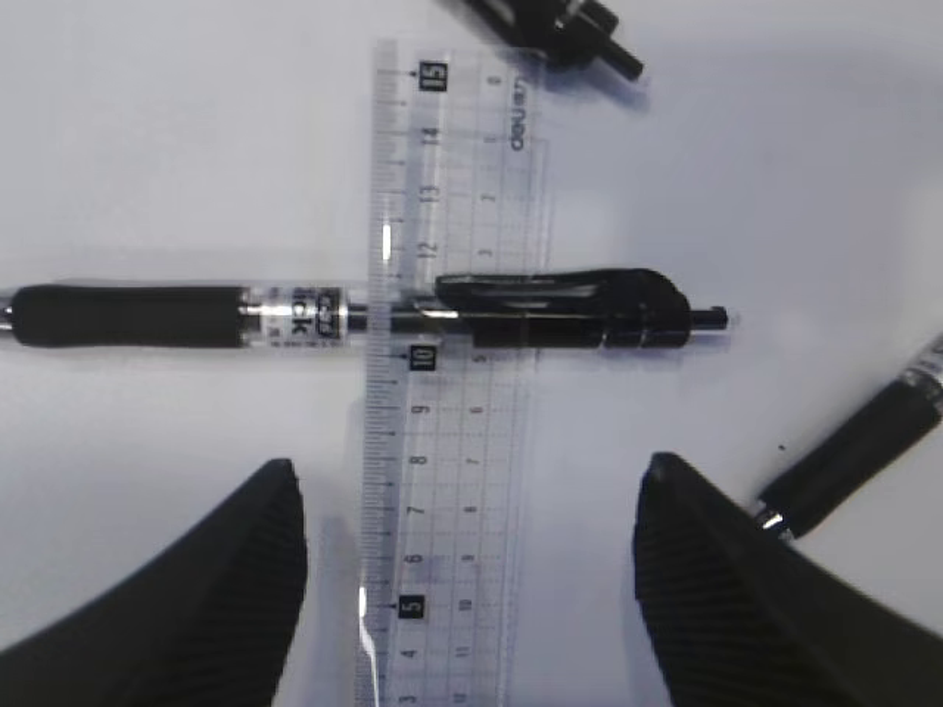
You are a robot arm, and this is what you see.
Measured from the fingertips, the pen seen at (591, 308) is 40 millimeters away.
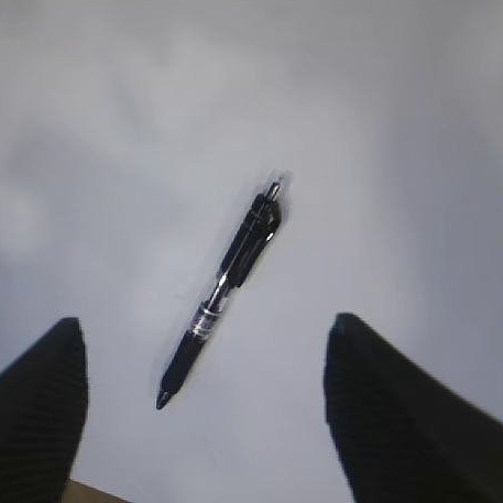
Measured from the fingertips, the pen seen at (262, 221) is 138 millimeters away.
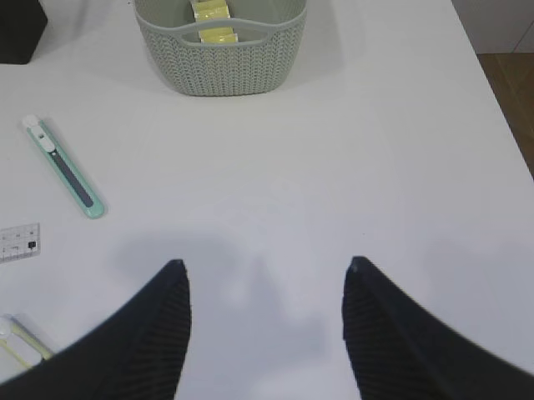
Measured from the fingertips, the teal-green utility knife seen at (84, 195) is 271 millimeters away.
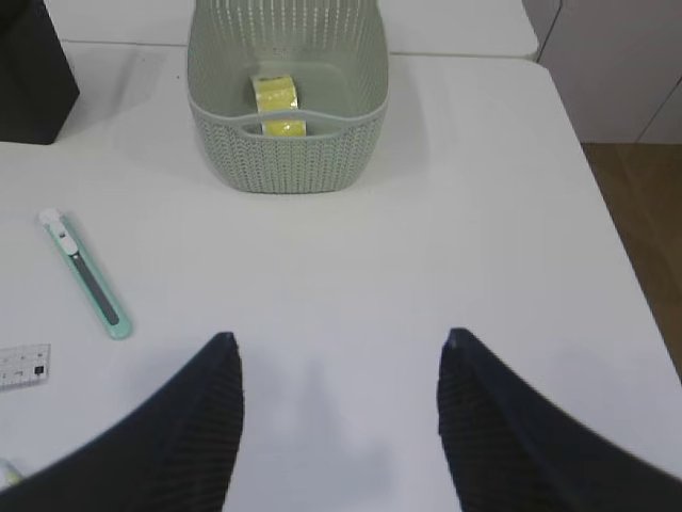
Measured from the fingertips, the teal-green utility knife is 288 millimeters away.
